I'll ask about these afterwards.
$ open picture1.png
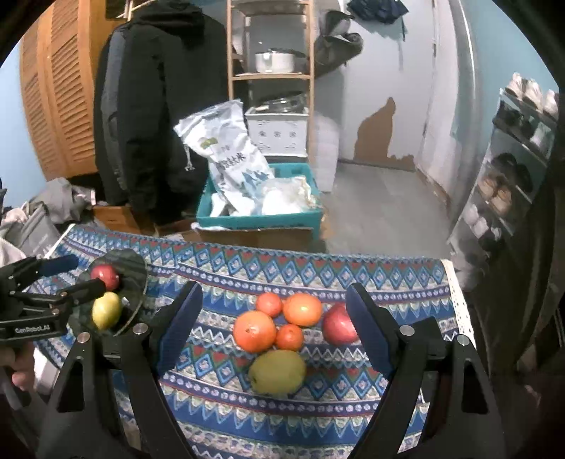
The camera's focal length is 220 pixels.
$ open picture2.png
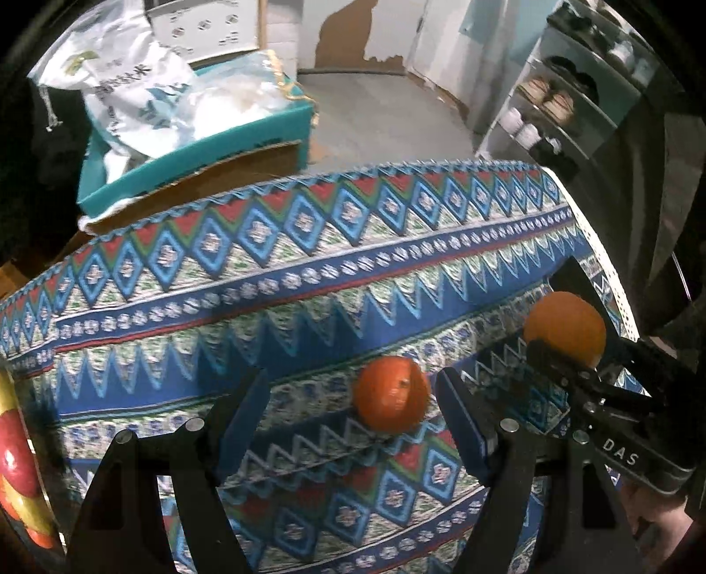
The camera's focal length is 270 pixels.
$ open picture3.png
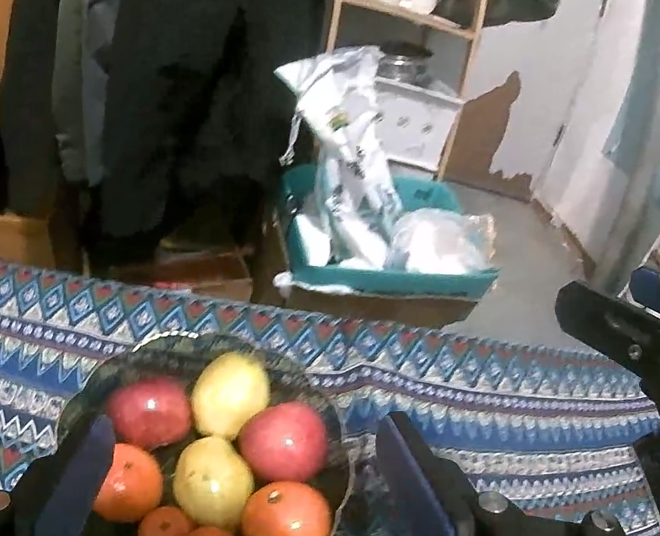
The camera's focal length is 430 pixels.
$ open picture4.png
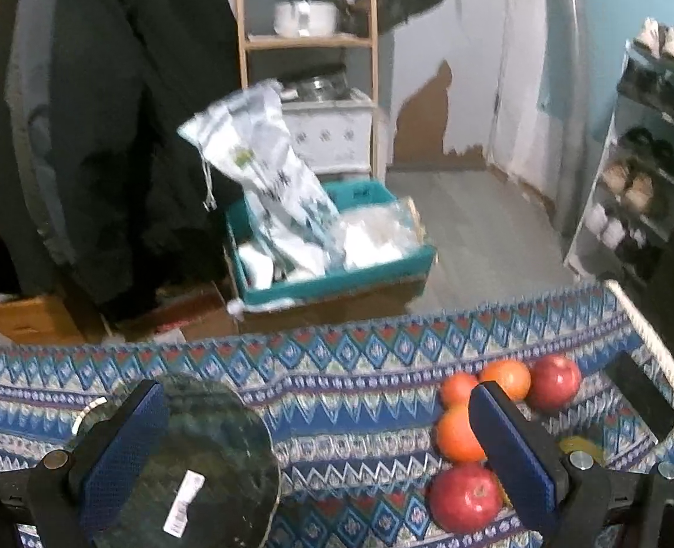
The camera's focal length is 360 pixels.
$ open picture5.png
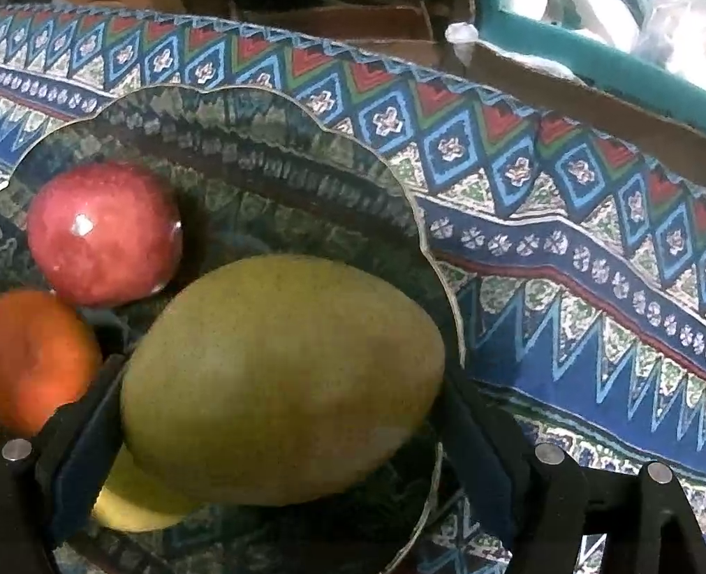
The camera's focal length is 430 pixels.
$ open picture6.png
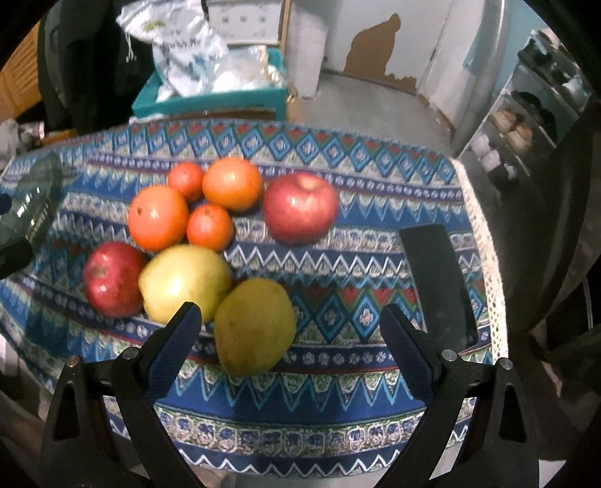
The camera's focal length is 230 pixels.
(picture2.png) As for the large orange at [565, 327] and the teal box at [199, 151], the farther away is the teal box.
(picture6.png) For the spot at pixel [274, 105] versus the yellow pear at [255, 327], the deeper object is the spot at pixel [274, 105].
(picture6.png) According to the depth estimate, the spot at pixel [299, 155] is 28.3 cm from the camera.
